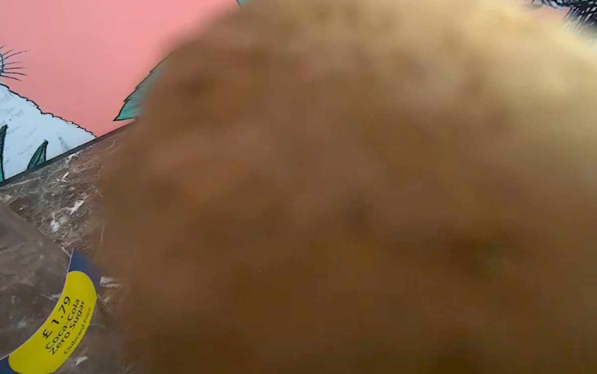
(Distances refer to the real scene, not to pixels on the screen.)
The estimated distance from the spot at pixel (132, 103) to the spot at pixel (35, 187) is 17.0 centimeters.
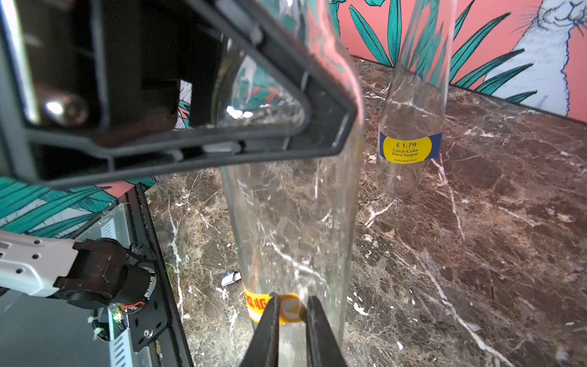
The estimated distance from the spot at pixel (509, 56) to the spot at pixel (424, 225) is 34.9 centimeters.
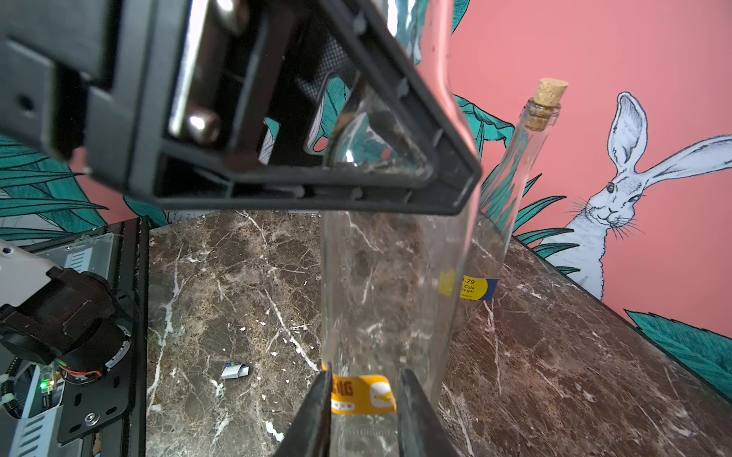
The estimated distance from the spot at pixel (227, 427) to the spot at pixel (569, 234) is 65.7 centimeters.
